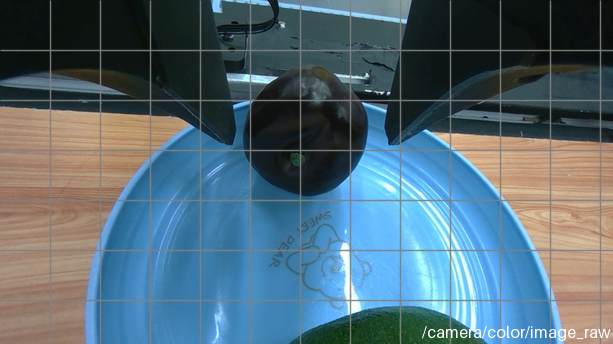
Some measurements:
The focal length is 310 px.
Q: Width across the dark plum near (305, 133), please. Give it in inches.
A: 2.4
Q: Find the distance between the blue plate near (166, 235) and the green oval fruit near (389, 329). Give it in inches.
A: 4.2
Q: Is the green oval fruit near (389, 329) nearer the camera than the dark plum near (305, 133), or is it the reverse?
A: green oval fruit
